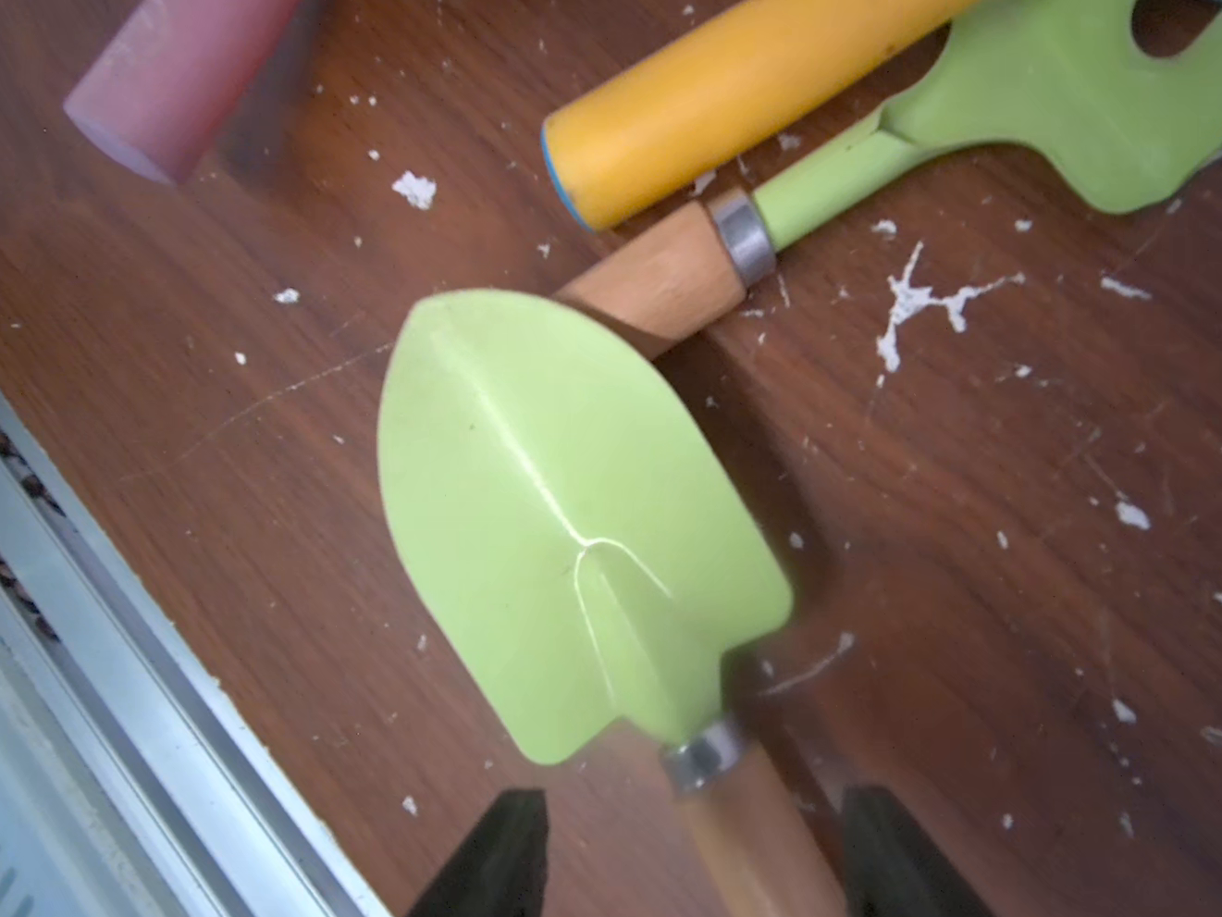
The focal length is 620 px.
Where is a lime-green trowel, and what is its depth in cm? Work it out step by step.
Location: (590, 563)
Edges: (512, 736), (782, 571)
Span in the image = sqrt((782 - 512)**2 + (736 - 571)**2) = 316 px
True span ~ 6.9 cm
Distance from the camera = focal length * true span / span in the image = 620 * 6.9 / 316 = 13.5 cm
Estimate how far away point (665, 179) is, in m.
0.14
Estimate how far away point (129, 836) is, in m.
0.20
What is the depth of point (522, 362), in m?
0.13
